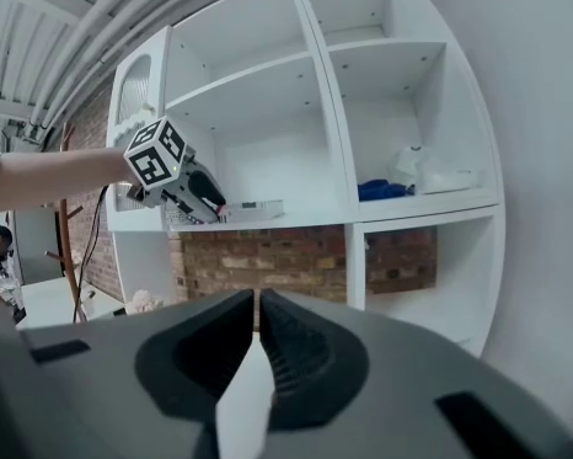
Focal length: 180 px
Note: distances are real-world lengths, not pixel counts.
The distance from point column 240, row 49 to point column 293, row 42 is 19.8 cm.
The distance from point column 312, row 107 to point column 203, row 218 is 44.1 cm.
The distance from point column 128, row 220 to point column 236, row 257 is 41.2 cm.
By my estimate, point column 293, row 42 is 46.2 cm from the camera.
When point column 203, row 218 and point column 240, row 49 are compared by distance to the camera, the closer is point column 203, row 218.
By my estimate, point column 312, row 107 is 47.7 cm from the camera.
